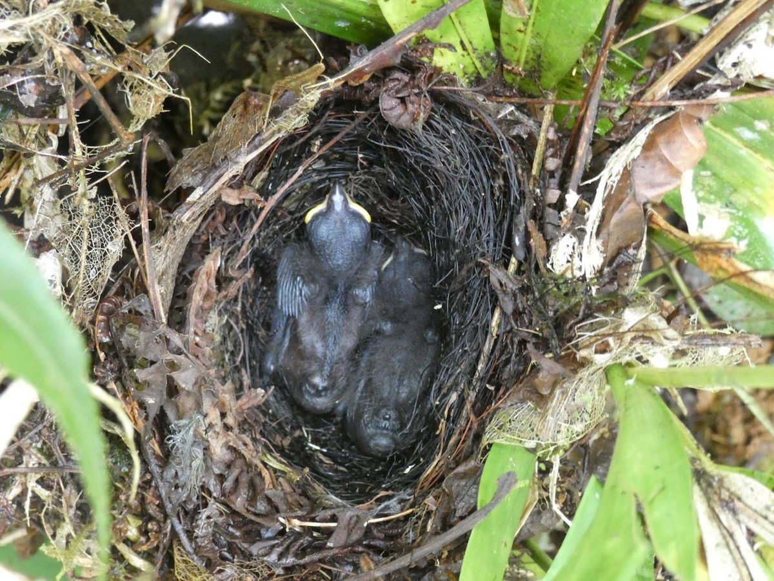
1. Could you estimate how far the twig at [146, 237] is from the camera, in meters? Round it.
0.22 meters
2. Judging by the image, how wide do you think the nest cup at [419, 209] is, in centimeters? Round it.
6 centimeters
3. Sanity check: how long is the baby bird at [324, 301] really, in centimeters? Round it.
6 centimeters
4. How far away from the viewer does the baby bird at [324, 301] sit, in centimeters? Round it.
27 centimeters
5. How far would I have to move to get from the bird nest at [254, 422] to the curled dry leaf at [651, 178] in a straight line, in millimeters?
110 millimeters
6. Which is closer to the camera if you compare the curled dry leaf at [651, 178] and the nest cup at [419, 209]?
the curled dry leaf
